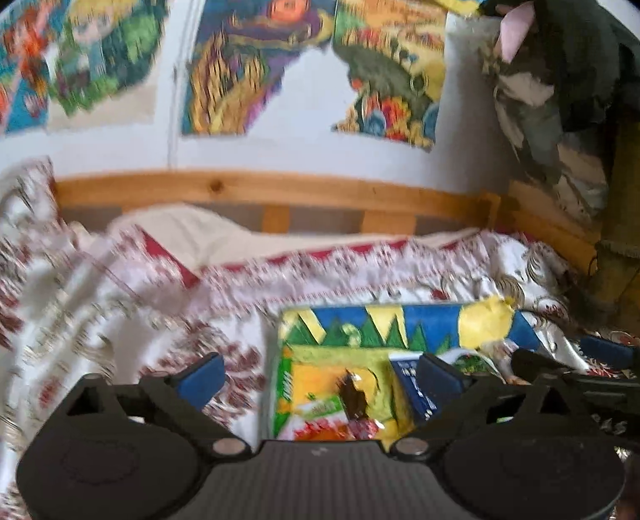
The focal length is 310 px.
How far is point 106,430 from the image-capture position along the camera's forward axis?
0.052 m

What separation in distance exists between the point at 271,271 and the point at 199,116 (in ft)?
1.073

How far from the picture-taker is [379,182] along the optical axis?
582 millimetres

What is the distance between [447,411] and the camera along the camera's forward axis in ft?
0.230

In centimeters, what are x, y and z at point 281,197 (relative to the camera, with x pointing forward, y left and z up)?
(54.6, 6.7, 11.1)

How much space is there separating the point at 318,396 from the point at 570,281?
0.475 m

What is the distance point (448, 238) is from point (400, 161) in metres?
0.195

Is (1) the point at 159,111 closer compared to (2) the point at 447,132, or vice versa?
(1) the point at 159,111

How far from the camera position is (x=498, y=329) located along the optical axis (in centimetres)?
40.8

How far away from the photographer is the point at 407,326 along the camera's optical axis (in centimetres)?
42.9

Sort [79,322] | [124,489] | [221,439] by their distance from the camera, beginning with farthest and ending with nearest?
[79,322] > [221,439] > [124,489]

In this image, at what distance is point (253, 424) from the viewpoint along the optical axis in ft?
0.899

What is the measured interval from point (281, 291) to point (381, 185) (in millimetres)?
282

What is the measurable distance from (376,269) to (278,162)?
0.278 m

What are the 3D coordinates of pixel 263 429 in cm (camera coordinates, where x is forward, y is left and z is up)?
(26.7, 5.6, -16.3)

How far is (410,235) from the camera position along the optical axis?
2.077 ft

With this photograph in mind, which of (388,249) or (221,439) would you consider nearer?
(221,439)

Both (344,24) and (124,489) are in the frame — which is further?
(344,24)

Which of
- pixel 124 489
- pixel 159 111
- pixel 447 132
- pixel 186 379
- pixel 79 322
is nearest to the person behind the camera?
pixel 124 489

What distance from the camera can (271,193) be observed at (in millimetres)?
539

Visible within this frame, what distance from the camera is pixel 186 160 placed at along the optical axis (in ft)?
1.753

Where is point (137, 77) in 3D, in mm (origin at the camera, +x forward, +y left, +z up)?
(443, 343, 353)

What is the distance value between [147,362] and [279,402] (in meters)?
0.184
